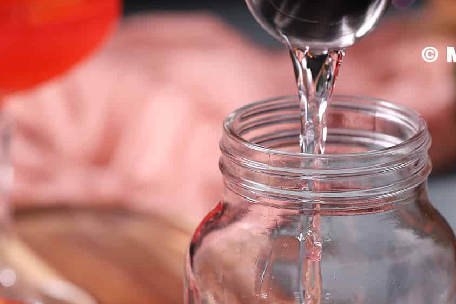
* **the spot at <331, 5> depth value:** 22 inches
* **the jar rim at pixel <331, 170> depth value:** 22 inches
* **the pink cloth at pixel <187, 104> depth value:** 39 inches
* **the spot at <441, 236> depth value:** 23 inches
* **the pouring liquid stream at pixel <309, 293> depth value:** 23 inches
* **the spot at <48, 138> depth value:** 40 inches
